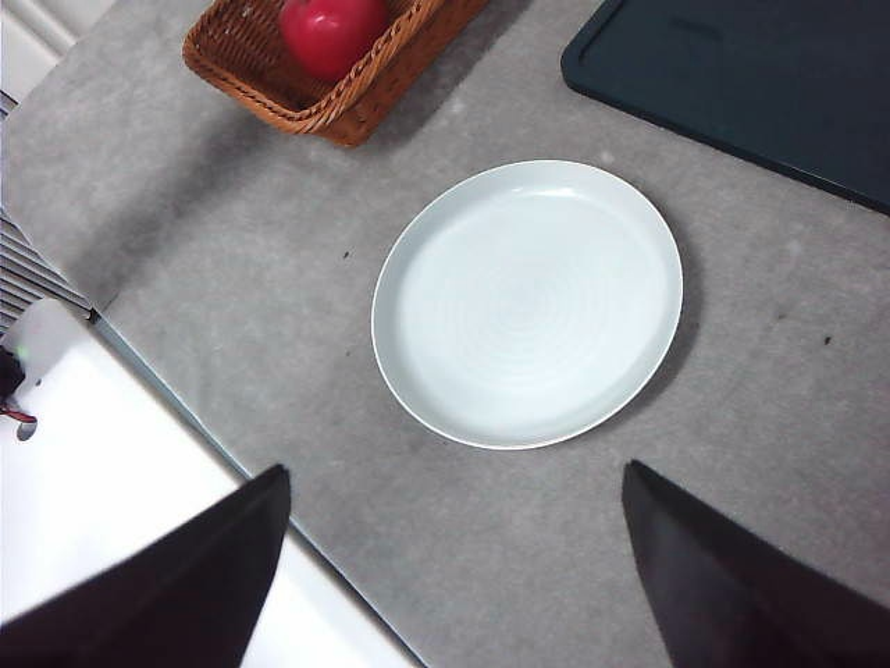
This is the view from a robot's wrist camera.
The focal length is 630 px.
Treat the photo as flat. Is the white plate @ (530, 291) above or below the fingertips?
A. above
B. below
A
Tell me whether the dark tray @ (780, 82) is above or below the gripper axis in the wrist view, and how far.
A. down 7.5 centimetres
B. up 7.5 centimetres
B
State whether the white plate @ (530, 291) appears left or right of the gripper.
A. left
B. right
B
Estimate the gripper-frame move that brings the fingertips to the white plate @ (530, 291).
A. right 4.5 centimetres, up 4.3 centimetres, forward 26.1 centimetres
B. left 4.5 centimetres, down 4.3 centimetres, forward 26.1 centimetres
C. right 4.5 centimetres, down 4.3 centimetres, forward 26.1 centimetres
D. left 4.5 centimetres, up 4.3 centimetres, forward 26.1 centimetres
C
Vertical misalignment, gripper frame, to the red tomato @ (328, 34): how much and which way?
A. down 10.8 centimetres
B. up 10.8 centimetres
B
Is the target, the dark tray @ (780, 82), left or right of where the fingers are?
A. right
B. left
A
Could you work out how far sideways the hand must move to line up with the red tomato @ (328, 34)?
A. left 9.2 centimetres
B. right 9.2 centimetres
A
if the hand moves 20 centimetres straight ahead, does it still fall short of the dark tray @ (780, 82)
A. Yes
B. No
A
